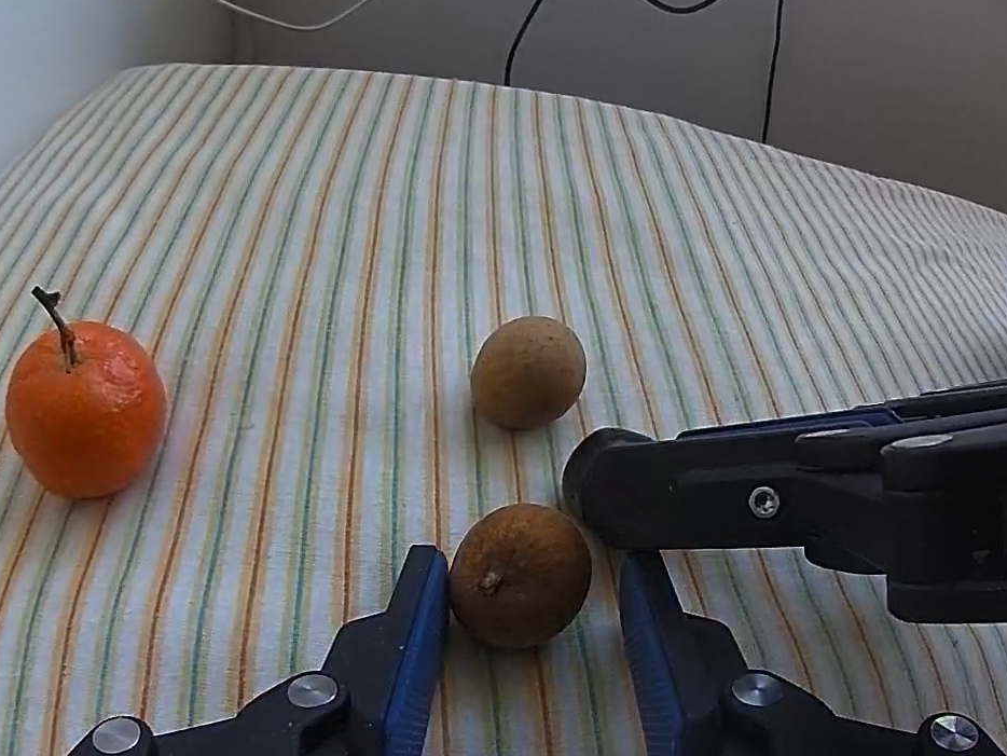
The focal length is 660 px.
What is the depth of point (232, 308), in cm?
16.2
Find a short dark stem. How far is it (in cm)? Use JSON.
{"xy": [47, 298], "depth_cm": 10.6}
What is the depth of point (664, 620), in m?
0.093
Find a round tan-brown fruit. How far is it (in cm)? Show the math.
Pixel: (521, 571)
Opposite edges: (520, 504), (520, 648)
Apparent size = 648 − 504 = 144 px
Real size ≈ 2.6 cm
Depth = focal length × real size / apparent size = 660 × 2.6 / 144 = 11.9 cm
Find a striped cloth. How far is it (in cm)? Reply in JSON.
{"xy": [311, 244], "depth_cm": 18.4}
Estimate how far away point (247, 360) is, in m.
0.153
